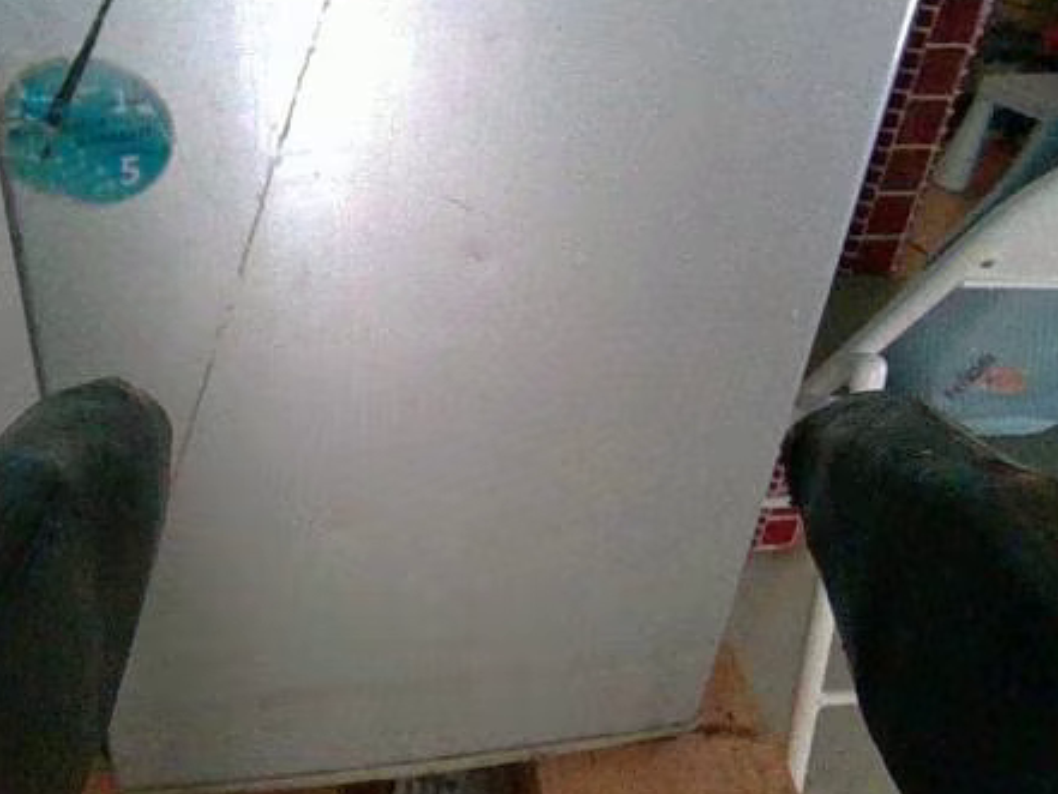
In camera coordinates, the round teal sticker has a depth of 46.2 centimetres.
A gripper closing on the round teal sticker needs an opening of about 7.7 centimetres.
